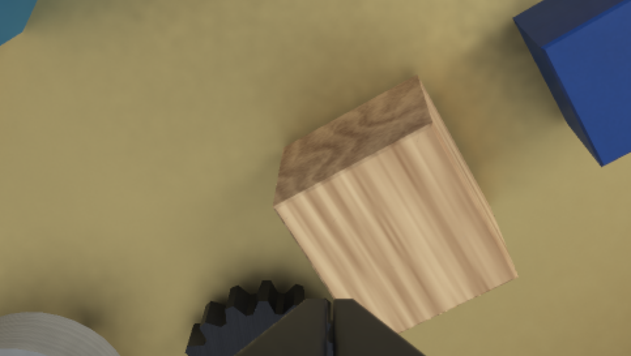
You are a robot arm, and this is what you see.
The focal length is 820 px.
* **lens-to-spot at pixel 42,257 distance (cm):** 24
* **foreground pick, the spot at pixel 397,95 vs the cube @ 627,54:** cube @ 627,54
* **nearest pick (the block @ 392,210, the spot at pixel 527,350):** block @ 392,210
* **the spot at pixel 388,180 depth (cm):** 18
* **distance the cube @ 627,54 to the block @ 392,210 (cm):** 6
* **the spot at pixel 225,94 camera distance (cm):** 22
